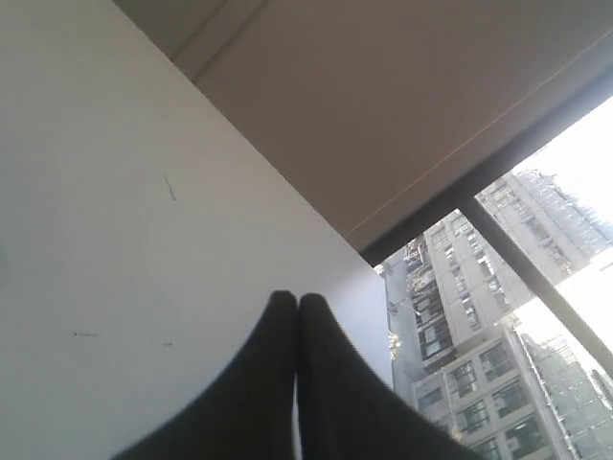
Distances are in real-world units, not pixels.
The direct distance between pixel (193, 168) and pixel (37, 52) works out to 18.5cm.
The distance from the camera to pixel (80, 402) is 26.2cm.
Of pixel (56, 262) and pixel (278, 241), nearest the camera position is pixel (56, 262).
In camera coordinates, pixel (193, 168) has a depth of 53.1cm.
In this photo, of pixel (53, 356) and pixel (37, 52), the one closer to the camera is pixel (53, 356).
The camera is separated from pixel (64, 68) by 48.0cm.
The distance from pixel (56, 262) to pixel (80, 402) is 9.6cm.
